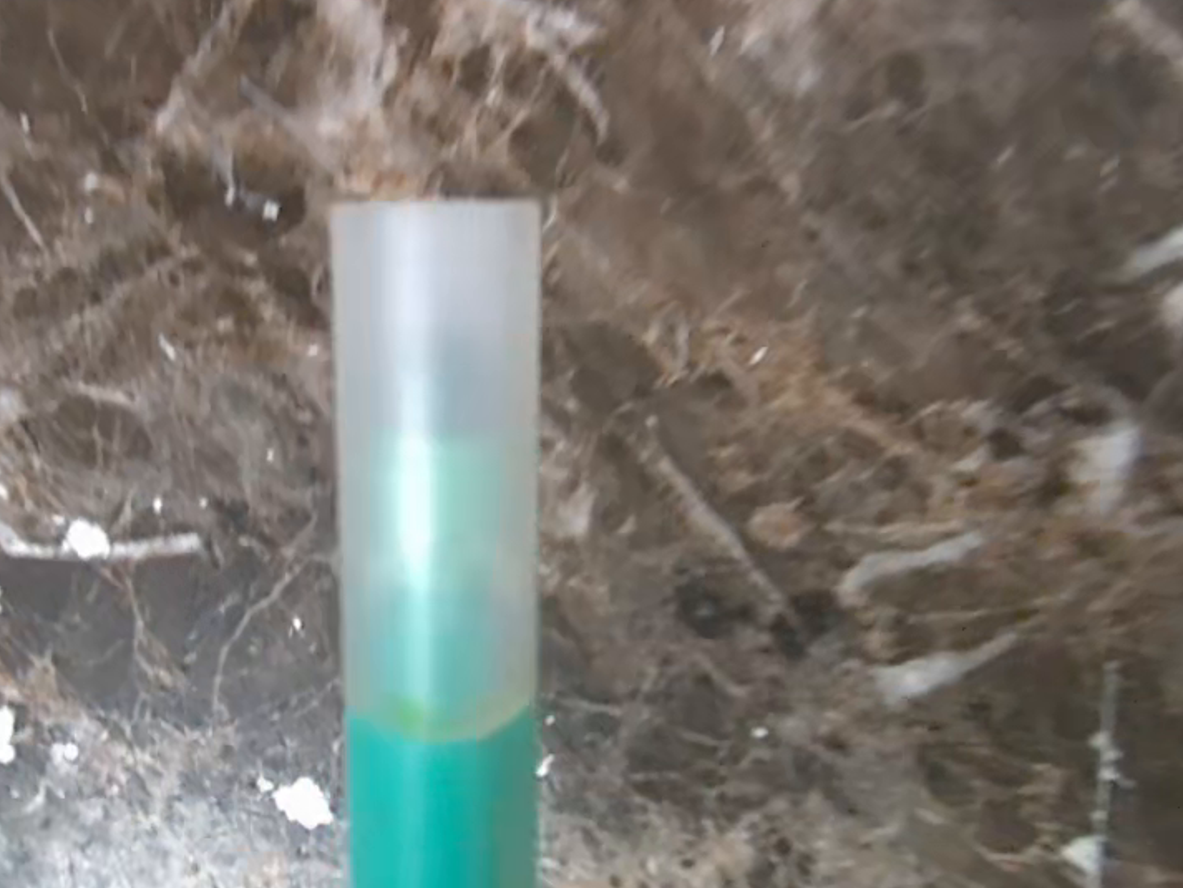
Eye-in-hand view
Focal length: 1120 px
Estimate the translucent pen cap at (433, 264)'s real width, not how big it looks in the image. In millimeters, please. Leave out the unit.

14

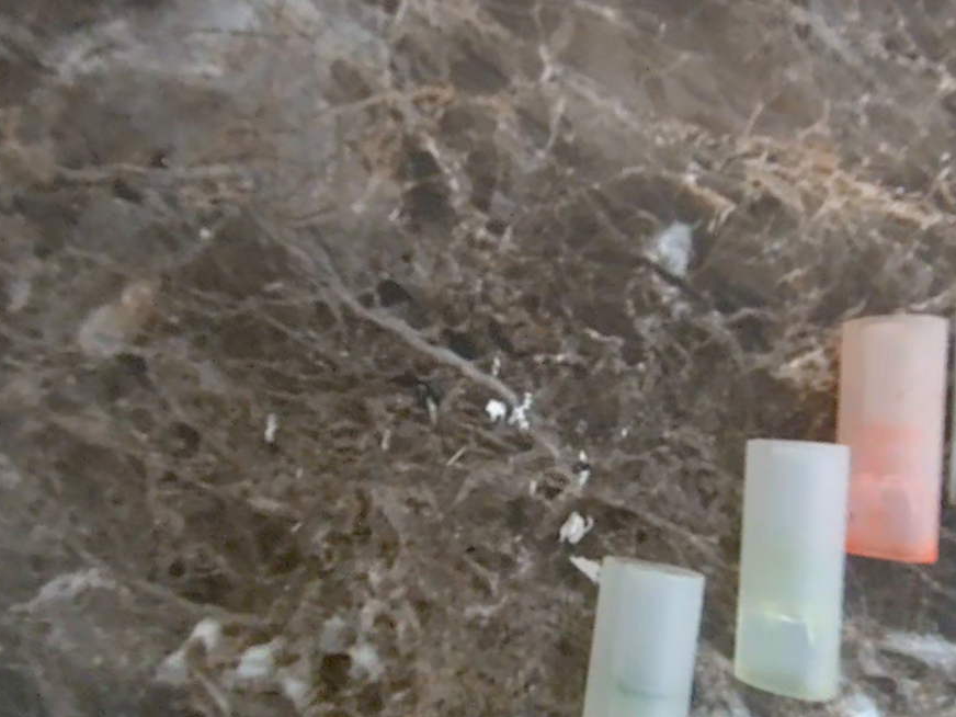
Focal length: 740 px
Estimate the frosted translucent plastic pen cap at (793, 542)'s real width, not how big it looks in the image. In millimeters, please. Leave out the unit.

15

